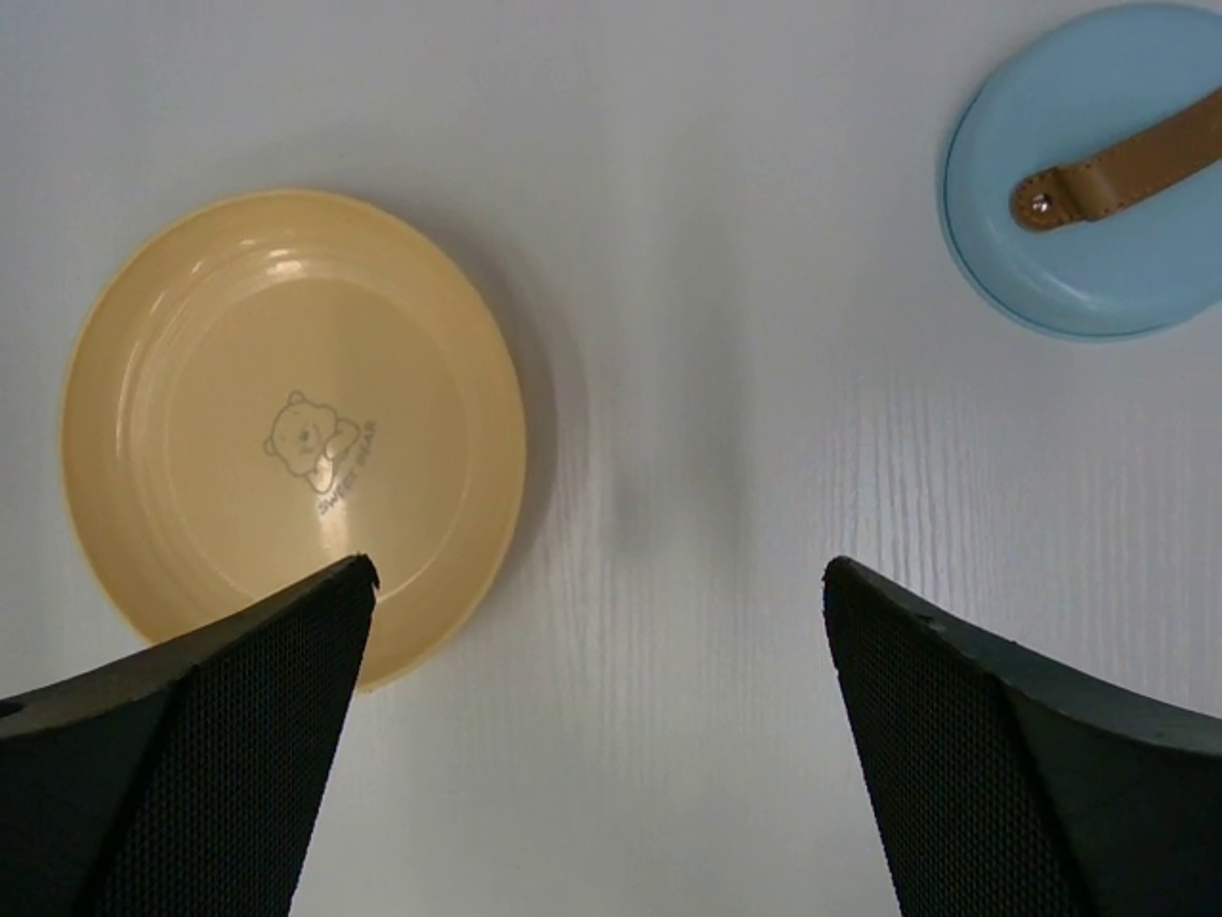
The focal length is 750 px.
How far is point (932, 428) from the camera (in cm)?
27.2
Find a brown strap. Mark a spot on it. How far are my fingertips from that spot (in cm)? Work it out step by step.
Where the fingertips would meet: pixel (592, 566), depth ≈ 14.9 cm
Brown strap: pixel (1093, 190), depth ≈ 22.7 cm
Forward = object depth - fingertip depth = 22.7 - 14.9 = 7.8 cm
Right of the fingertips ≈ 15.2 cm
Down from the fingertips ≈ -10.4 cm
Straight-line distance = sqrt(forward^2 + right^2 + down^2) = sqrt(7.8^2 + 15.2^2 + (-10.4)^2) = 20.0 cm
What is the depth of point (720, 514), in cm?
28.6
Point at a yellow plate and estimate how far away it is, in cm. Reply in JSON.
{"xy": [294, 400], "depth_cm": 30.9}
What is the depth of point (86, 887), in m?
0.07
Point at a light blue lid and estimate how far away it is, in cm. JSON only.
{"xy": [1135, 272], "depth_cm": 23.9}
